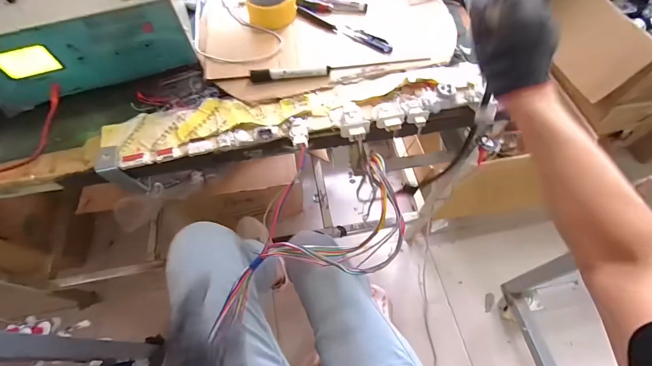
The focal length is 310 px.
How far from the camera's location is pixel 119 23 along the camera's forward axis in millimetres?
466

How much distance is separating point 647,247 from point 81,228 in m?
1.459

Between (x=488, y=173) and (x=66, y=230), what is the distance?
1452mm

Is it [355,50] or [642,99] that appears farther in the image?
[642,99]

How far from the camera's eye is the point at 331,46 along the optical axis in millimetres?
552

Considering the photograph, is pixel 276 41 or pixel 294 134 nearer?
pixel 294 134

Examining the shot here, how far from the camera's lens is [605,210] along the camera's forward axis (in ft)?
0.976

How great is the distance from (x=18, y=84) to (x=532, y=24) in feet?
2.381

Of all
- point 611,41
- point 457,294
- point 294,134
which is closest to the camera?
point 294,134

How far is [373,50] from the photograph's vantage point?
0.539 m

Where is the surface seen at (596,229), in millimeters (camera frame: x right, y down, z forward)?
(264, 45, 303)

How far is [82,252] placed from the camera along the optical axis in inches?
47.38

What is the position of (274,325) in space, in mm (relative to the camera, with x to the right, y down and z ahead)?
(-180, 495, 1082)

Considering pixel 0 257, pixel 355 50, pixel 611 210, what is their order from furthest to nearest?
pixel 0 257 → pixel 355 50 → pixel 611 210

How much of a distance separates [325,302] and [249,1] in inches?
22.48

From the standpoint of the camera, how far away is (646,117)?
1105 millimetres

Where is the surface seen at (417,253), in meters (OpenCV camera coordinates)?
(0.341, 0.266, 1.168)

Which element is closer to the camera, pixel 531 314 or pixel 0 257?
pixel 0 257

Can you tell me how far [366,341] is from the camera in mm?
520

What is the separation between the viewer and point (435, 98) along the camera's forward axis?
478mm

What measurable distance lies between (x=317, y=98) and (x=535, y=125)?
0.981 ft

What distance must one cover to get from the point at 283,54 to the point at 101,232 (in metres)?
1.129

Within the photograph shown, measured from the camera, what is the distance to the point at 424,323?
106.6cm
